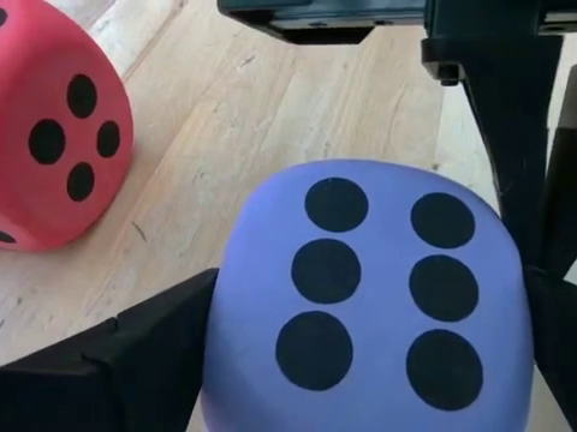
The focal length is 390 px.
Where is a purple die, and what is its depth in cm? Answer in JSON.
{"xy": [370, 336], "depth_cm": 8.4}
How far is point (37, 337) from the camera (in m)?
0.134
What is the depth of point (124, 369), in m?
0.063
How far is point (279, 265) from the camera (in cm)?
8.9
